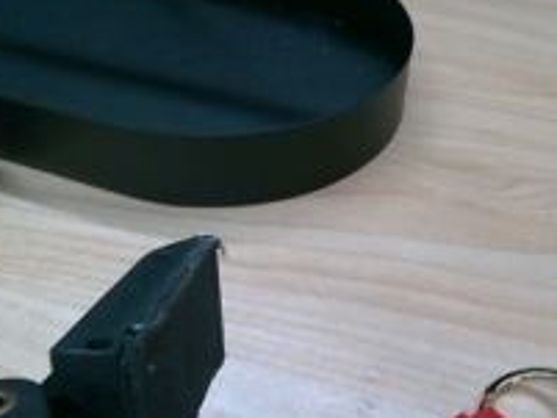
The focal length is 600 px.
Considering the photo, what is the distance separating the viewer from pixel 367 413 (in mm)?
151

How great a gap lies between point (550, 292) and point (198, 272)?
0.430ft

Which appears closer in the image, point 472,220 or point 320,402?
point 320,402

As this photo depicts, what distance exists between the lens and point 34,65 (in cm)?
27.7

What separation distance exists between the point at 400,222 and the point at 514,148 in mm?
68

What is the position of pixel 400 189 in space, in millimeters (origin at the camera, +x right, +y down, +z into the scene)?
(45, -7, 216)

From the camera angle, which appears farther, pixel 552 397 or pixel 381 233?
pixel 381 233

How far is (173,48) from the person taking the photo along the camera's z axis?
0.942 feet

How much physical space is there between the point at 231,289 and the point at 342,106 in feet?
0.346

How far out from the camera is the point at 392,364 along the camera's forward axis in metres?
0.161

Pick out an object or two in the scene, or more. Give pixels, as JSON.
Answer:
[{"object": "gold ring", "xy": [541, 408]}]

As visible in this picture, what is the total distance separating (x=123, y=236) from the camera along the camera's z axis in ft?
0.661

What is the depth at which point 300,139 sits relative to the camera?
0.198 meters

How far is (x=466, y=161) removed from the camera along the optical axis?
0.228 m

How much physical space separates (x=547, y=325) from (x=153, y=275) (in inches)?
5.09

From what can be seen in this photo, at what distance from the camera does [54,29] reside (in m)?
0.300

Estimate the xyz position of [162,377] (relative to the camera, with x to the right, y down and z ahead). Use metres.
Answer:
(-0.014, 0.021, 0.077)

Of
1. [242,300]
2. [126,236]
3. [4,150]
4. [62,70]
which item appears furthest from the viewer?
[62,70]
